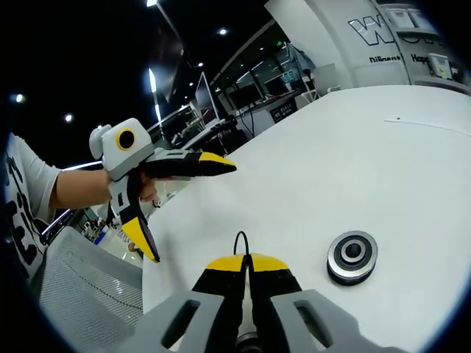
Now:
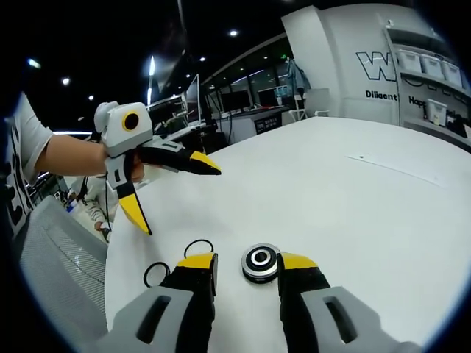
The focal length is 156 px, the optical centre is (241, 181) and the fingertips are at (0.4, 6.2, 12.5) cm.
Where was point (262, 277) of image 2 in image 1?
[356, 277]
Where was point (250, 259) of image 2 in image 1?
[340, 255]
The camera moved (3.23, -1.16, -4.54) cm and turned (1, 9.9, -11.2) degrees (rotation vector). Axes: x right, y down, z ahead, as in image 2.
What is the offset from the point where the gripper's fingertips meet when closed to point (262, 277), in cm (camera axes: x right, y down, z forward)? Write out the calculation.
In image 1: (356, 277)
Lens distortion: too large to triangulate
Estimated depth ≈ 12.6 cm
Right of the camera ≈ 1.9 cm
Down from the camera ≈ 9.0 cm
From the fingertips = (right, down, depth) - fingertips = (1.9, 9.0, 12.6) - (0.4, 6.2, 12.5) = (1.5, 2.8, 0.1) cm
Between the fingers? no
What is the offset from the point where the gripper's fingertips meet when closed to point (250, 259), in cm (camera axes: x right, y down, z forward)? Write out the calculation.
In image 1: (340, 255)
Lens distortion: too large to triangulate
Estimated depth ≈ 14.2 cm
Right of the camera ≈ 0.9 cm
Down from the camera ≈ 7.9 cm
From the fingertips = (right, down, depth) - fingertips = (0.9, 7.9, 14.2) - (0.4, 6.2, 12.5) = (0.5, 1.7, 1.7) cm
Between the fingers? no
